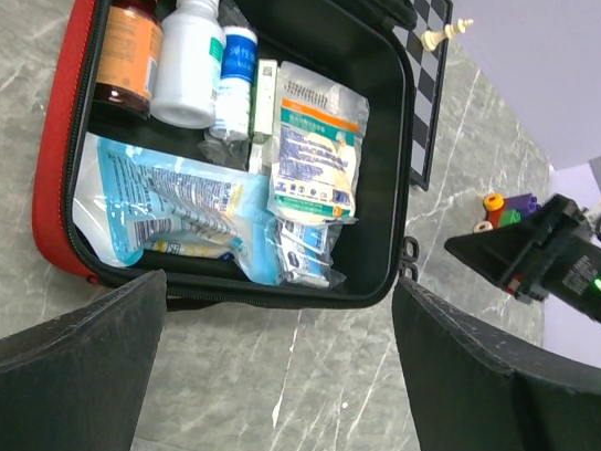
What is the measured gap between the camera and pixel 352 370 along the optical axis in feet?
1.445

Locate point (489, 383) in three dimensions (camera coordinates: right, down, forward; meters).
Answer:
(0.033, 0.027, 0.075)

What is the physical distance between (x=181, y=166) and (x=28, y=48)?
0.120 metres

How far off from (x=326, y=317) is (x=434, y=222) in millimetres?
237

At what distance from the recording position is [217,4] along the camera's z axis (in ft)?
1.024

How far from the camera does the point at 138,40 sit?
261mm

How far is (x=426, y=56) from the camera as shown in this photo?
1.886ft

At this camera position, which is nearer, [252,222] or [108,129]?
[108,129]

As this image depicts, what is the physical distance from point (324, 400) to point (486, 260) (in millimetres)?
209

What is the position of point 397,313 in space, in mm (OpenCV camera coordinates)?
(31, 29, 141)

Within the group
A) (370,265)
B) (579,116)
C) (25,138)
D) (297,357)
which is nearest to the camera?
(25,138)

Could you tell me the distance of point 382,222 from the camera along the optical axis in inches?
14.41

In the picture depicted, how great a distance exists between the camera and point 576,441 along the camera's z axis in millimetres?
55

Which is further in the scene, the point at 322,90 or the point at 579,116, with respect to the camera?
the point at 579,116

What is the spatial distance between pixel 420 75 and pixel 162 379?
46.6cm

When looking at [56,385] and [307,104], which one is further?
[307,104]

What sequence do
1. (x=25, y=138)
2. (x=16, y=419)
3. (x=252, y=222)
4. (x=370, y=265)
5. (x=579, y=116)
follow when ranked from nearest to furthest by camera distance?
(x=16, y=419)
(x=25, y=138)
(x=252, y=222)
(x=370, y=265)
(x=579, y=116)

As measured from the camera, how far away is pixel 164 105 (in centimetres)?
28.4

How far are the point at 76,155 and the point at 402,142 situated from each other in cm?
25.5

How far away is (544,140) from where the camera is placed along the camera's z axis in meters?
0.875

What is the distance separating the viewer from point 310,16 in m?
0.342

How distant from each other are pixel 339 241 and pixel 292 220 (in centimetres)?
6.8

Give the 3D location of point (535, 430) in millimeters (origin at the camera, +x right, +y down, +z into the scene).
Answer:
(33, 29, 60)
